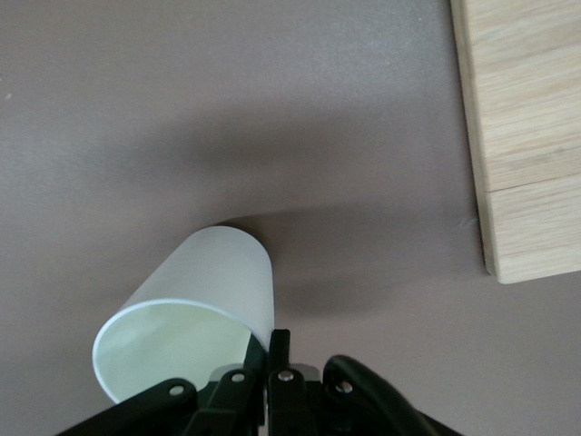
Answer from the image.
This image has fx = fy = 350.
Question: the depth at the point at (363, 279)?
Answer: roughly 8.3 inches

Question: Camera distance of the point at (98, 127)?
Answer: roughly 7.6 inches

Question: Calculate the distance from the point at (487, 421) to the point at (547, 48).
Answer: roughly 9.1 inches

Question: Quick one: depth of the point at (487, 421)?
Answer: roughly 9.4 inches

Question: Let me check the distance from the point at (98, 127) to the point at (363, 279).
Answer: roughly 6.9 inches

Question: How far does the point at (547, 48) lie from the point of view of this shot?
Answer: roughly 6.1 inches

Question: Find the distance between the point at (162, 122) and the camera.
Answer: roughly 7.5 inches

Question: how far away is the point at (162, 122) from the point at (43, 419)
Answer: roughly 9.8 inches

